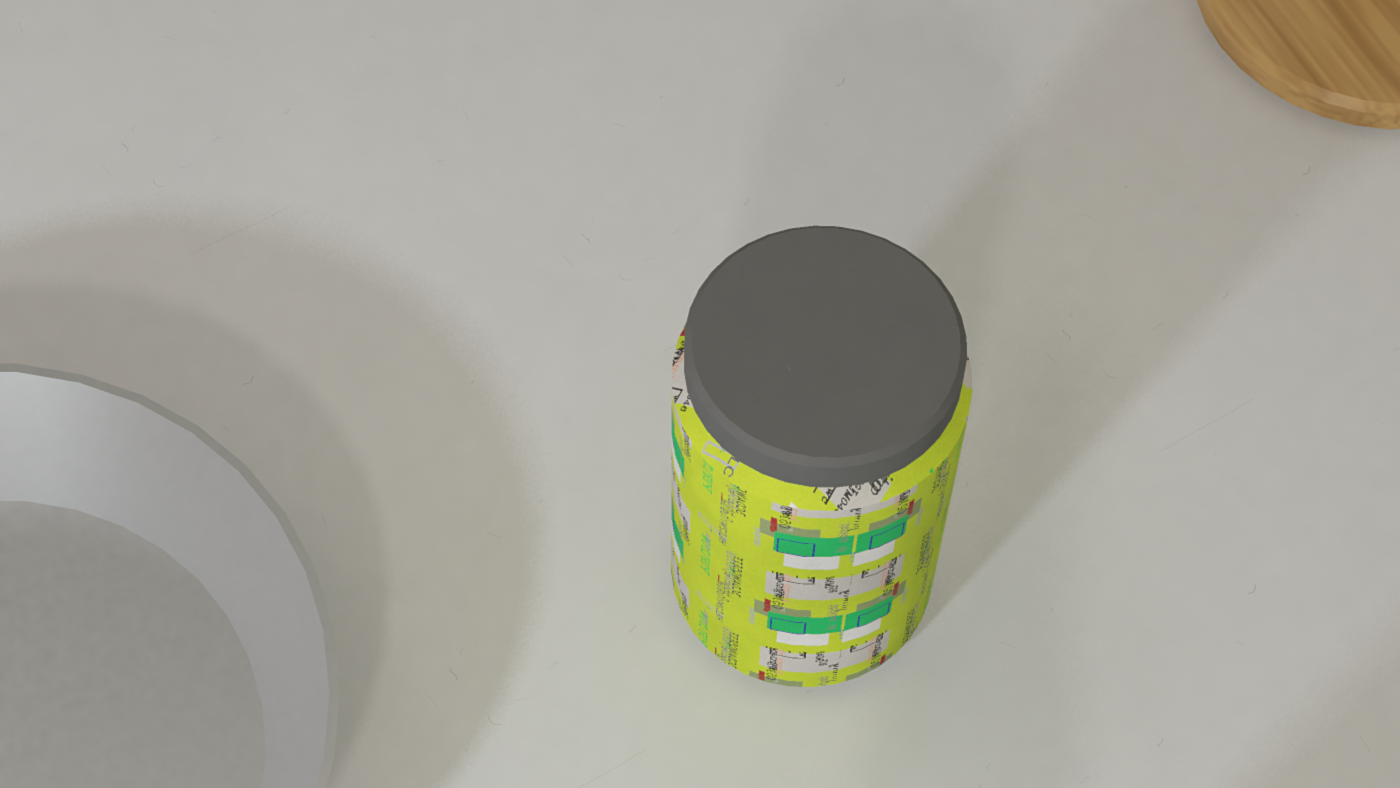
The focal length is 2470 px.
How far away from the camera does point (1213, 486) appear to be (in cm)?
80.2

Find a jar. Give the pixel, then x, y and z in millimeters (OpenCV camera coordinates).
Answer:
(814, 452), at (30, 15, 643)

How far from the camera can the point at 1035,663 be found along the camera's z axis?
770mm

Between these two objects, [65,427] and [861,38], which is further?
[861,38]

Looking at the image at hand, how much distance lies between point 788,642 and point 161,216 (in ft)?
0.913

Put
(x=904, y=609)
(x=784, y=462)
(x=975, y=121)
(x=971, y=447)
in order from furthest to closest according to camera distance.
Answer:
1. (x=975, y=121)
2. (x=971, y=447)
3. (x=904, y=609)
4. (x=784, y=462)

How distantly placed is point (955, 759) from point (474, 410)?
0.640 ft

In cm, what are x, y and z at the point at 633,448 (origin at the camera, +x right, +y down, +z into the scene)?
(-2.2, 1.8, 80.7)

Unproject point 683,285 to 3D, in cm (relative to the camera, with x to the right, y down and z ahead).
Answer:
(-0.6, -3.7, 83.9)

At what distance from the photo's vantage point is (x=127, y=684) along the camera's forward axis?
75.9 centimetres

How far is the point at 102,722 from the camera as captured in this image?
752 mm

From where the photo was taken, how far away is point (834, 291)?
66.8 centimetres

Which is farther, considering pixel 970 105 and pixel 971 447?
pixel 970 105

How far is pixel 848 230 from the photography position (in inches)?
26.68

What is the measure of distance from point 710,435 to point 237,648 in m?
0.191

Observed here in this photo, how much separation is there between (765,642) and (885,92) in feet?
0.779

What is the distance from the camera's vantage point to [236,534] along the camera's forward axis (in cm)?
75.8

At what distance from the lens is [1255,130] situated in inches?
34.40
